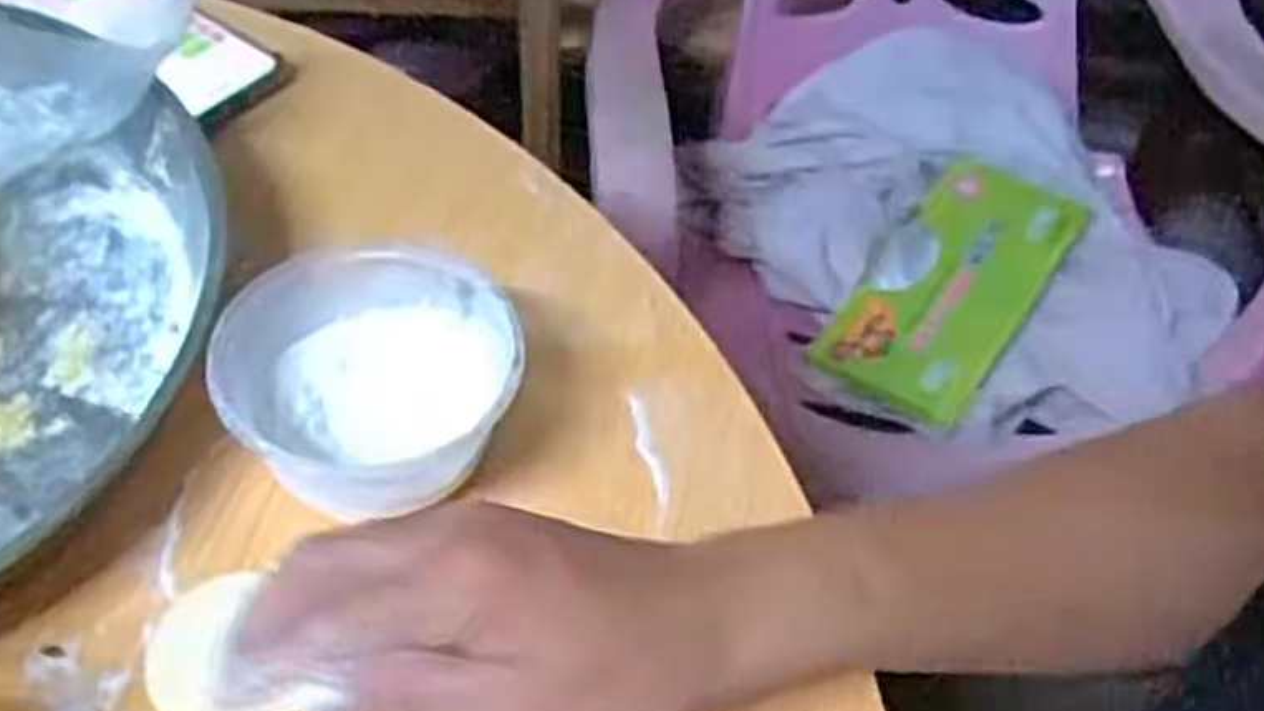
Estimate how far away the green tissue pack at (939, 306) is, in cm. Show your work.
Edges: (1019, 176), (872, 405)
True size ~ 24.1 cm
Apparent size = sqrt((1019 - 872)**2 + (405 - 176)**2) = 272 px
Focal length ~ 1270 px
Depth = focal length * true size / apparent size = 1270 * 24.1 / 272 = 112.5 cm
